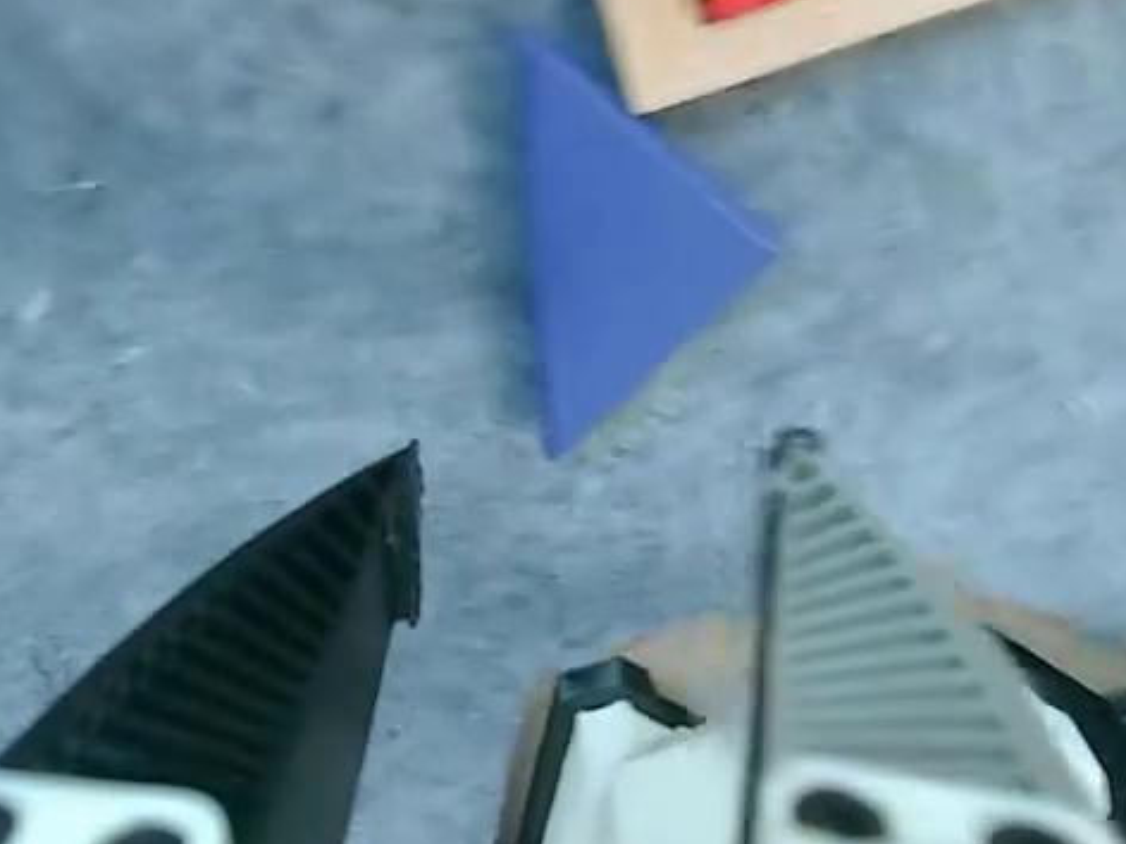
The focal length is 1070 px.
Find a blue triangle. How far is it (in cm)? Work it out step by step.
Position in the image: (645, 246)
Opposite edges: (527, 247), (777, 233)
Size in the image = sqrt((777 - 527)^2 + (247 - 233)^2) = 250 px
Real size: about 3.4 cm
Depth = focal length * real size / size in the image = 1070 * 3.4 / 250 = 14.6 cm
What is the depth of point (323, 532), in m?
0.111
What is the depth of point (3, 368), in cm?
16.5
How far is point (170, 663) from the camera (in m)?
0.091
